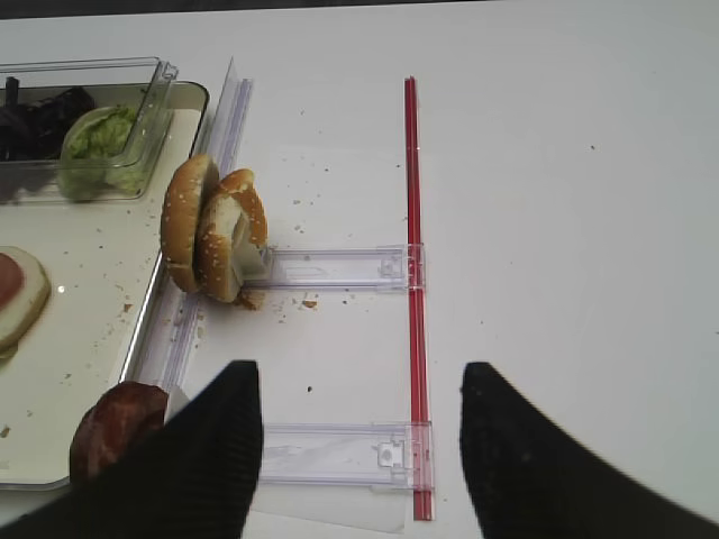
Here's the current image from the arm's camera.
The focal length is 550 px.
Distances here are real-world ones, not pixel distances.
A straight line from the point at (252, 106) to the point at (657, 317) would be thirty-nine centimetres long.
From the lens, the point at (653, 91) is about fifty centimetres away.
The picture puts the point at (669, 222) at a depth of forty-one centimetres.
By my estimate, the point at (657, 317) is thirty-seven centimetres from the camera.
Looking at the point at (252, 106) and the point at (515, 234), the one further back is the point at (252, 106).
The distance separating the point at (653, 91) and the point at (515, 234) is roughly twenty-two centimetres.
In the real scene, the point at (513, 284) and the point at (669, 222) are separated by thirteen centimetres, point to point.
